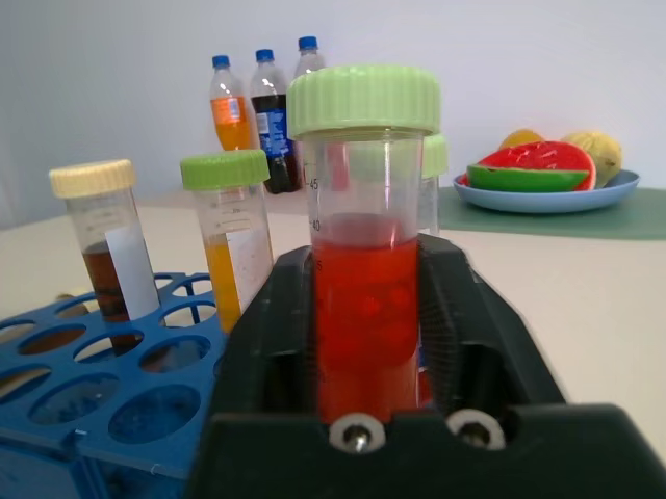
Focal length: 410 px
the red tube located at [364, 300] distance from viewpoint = 9 cm
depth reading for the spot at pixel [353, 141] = 8 cm
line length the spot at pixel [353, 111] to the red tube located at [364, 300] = 4 cm
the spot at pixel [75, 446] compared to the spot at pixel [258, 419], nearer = the spot at pixel [258, 419]
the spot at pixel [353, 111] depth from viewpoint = 8 cm
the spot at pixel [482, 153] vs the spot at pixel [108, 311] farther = the spot at pixel [482, 153]
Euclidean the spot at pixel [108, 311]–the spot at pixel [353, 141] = 18 cm
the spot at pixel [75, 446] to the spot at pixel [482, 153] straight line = 61 cm
